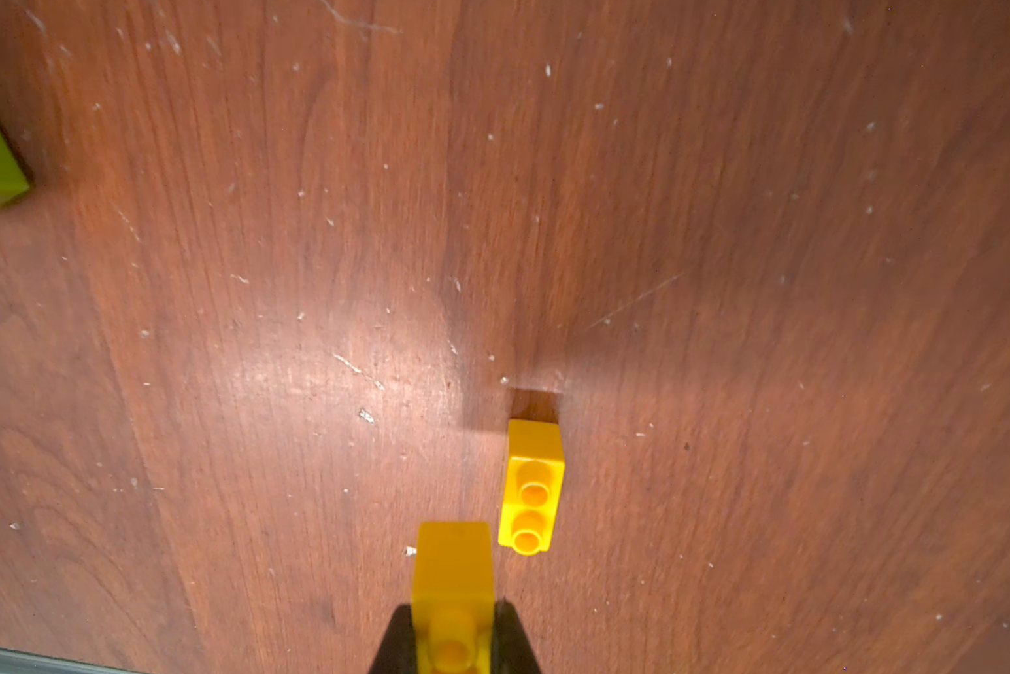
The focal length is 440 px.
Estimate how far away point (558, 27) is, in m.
0.093
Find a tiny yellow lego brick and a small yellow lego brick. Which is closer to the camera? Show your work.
Tiny yellow lego brick: at (452, 591), depth ≈ 8.7 cm
Small yellow lego brick: at (535, 446), depth ≈ 12.2 cm
Comparison: 8.7 < 12.2
Closer: tiny yellow lego brick
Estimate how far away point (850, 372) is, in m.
0.117
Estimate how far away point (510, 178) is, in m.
0.107
